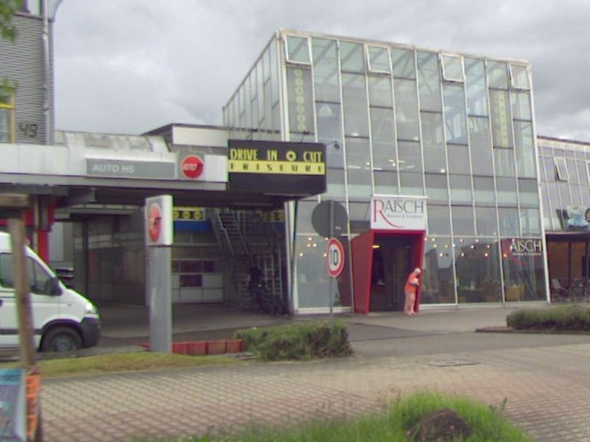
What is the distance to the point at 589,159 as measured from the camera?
41.4 m

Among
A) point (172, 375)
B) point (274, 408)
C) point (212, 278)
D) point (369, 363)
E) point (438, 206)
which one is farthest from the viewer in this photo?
point (212, 278)

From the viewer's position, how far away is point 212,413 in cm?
808

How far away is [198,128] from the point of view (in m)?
39.5

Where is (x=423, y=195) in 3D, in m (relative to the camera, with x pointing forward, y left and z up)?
(29.87, -4.74, 0.93)

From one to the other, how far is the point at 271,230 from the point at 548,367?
71.7 ft

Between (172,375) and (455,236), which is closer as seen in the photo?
(172,375)

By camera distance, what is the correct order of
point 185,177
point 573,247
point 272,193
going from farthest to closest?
point 573,247 > point 272,193 > point 185,177

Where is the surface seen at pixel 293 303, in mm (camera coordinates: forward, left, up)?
(30185, 7, -2909)

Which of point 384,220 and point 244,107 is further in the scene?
point 244,107

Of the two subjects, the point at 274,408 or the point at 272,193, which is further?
the point at 272,193

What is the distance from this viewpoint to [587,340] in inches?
620

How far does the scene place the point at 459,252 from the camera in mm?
32574

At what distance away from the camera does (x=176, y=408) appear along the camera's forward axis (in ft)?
27.3

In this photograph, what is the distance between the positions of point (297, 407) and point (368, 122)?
24840 mm

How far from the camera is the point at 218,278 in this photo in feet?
131

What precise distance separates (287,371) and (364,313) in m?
18.0

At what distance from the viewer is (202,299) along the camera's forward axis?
39.7 m

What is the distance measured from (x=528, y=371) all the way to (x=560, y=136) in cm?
3194

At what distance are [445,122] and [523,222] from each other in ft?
17.1

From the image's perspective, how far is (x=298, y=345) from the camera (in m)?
12.5

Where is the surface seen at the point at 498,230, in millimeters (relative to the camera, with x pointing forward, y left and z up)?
(33266, -8484, -316)

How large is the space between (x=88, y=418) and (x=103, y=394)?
132 centimetres
